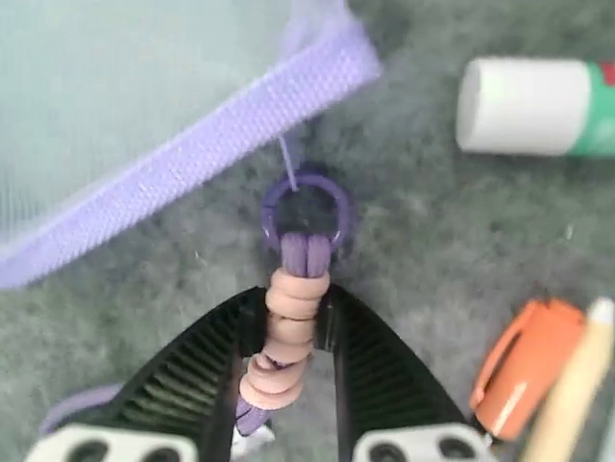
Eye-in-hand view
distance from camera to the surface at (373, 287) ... 0.123 m
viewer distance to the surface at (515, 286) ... 0.119 m
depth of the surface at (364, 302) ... 0.124 m
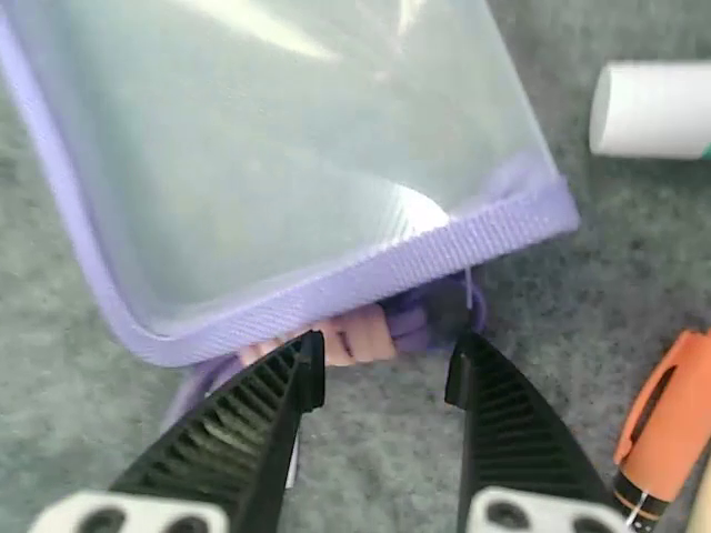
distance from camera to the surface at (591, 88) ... 0.126 m
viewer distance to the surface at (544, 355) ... 0.131 m
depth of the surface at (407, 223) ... 0.138 m
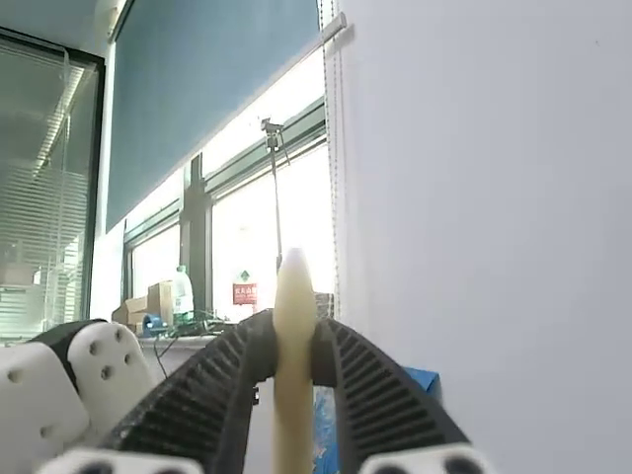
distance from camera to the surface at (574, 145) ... 0.473 m
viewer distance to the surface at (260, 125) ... 1.177 m
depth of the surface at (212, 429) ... 0.084 m
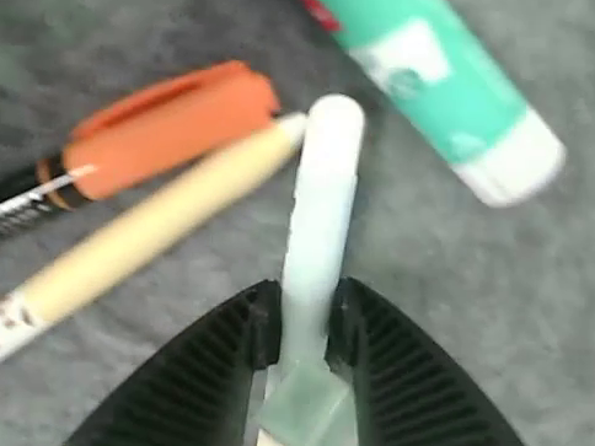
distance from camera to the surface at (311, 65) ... 0.119 m
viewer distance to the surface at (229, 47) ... 0.118 m
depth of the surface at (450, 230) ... 0.132 m
